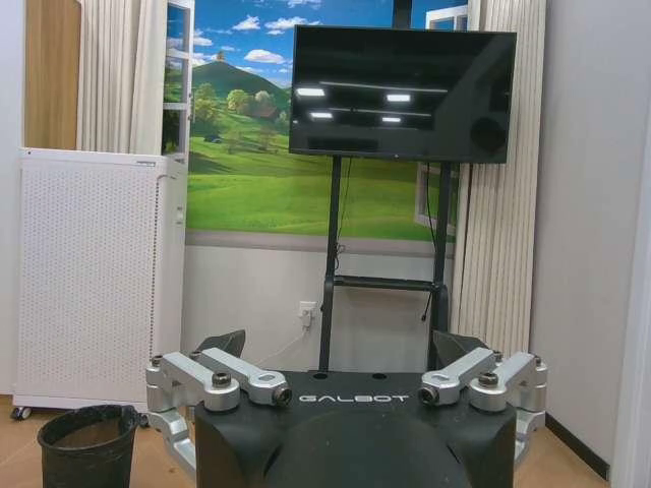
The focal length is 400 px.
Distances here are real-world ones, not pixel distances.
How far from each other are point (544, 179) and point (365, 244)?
895 millimetres

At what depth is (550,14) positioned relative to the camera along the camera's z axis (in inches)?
73.29

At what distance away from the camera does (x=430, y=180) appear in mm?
2000

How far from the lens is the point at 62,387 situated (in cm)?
153.2

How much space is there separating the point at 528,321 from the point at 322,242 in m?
1.062

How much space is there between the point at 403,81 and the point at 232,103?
84.3 centimetres

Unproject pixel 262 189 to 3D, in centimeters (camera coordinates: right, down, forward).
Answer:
(-29.3, -29.6, 201.1)

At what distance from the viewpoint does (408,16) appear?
1920mm

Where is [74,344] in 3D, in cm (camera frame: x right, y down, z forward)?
(-94.8, 37.0, 152.1)

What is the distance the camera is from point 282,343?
6.776 feet

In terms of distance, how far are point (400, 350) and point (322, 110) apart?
4.101 ft

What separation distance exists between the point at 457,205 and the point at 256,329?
118.8cm

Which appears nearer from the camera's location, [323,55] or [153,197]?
[153,197]

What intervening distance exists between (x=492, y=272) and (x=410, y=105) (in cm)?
87.0

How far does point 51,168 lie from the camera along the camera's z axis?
147.6cm

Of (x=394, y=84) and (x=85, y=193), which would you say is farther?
(x=394, y=84)

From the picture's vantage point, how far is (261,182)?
79.10 inches

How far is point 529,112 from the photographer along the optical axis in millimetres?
1843

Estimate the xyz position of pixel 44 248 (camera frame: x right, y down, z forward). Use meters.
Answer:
(-1.050, 0.001, 1.497)

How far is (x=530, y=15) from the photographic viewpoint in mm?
1828

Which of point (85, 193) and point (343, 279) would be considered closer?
point (85, 193)
